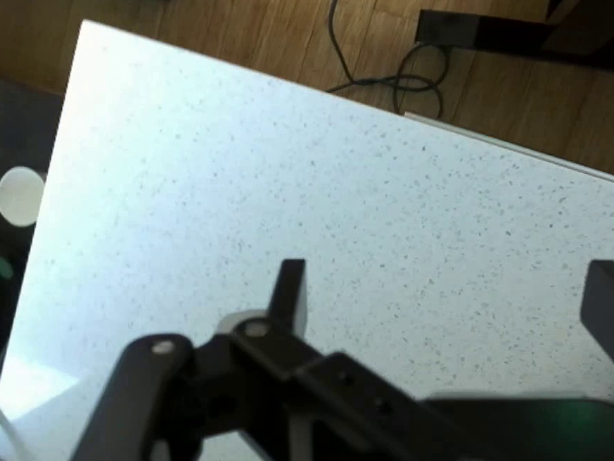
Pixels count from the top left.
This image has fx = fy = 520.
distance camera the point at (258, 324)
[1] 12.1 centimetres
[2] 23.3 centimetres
1
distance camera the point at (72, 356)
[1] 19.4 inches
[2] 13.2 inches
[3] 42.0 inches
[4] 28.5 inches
1
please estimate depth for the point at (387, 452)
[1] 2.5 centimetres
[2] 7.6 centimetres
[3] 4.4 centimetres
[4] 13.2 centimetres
2
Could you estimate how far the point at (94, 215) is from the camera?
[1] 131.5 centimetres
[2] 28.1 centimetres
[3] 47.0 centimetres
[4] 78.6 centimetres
3
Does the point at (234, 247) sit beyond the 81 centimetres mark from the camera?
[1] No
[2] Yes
1
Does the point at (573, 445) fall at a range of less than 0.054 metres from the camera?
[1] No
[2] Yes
1
